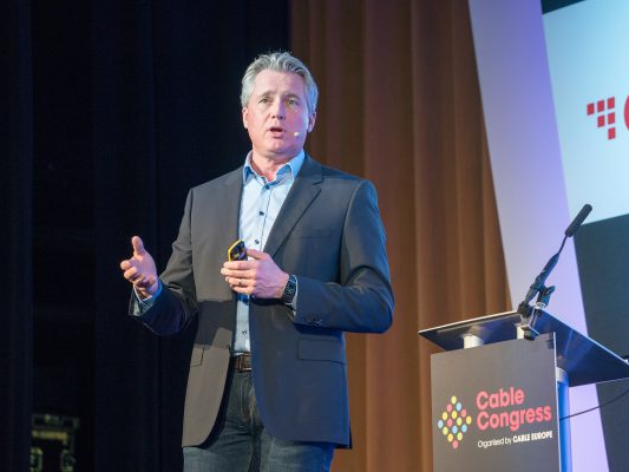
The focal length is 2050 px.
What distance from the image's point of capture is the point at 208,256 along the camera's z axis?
4945 millimetres

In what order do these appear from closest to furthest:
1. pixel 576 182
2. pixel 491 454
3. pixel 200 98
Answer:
pixel 491 454 → pixel 576 182 → pixel 200 98

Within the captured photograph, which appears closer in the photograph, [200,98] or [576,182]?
[576,182]

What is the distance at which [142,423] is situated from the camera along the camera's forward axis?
832 centimetres

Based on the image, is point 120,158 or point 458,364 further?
point 120,158

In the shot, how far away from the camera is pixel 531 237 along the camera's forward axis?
7792 mm

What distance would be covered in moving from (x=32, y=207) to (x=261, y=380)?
4090mm

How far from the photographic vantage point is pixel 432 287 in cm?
845

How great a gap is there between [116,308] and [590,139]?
2139 millimetres

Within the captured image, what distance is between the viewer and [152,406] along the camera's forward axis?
8381mm

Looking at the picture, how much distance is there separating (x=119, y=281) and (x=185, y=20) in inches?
61.8

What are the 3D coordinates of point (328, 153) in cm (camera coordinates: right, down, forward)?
(7, -38, 952)

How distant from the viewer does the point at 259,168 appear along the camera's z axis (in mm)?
5144

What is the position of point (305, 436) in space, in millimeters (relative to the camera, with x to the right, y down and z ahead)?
(-20, 424, 4359)

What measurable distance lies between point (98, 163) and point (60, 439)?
116cm

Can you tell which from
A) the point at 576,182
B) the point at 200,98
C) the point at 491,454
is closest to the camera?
the point at 491,454

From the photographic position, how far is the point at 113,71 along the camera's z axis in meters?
8.73

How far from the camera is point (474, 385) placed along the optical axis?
5509mm

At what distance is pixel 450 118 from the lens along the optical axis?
865 centimetres

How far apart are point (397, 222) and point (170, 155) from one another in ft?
3.44

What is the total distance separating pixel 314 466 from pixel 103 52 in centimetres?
457

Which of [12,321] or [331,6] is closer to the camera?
[12,321]

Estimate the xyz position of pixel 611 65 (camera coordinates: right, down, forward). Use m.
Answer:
(1.06, -0.61, 7.32)
